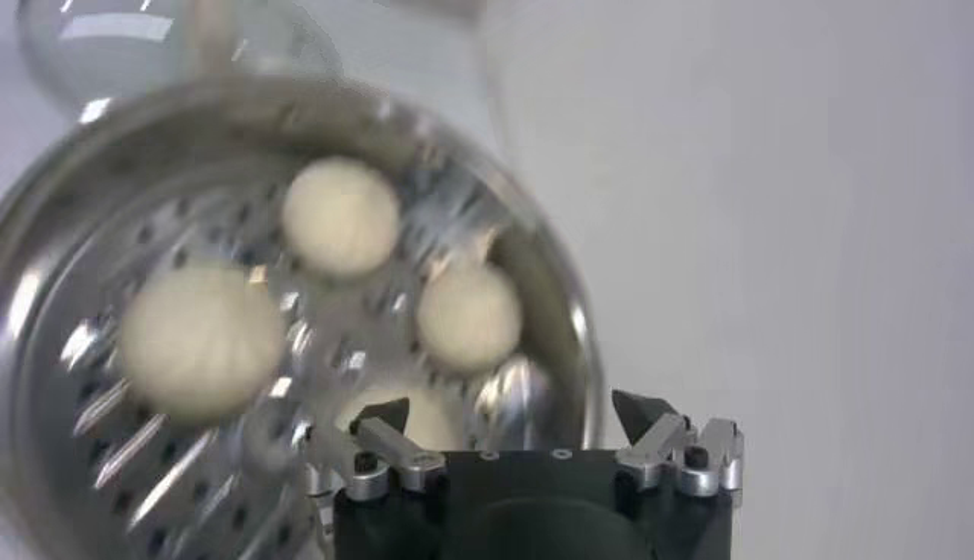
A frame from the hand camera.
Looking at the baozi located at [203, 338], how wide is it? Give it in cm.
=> 6.9 centimeters
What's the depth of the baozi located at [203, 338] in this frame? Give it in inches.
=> 9.0 inches
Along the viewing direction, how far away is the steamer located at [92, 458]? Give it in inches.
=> 8.7 inches
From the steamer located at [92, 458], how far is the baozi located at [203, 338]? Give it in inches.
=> 2.8 inches
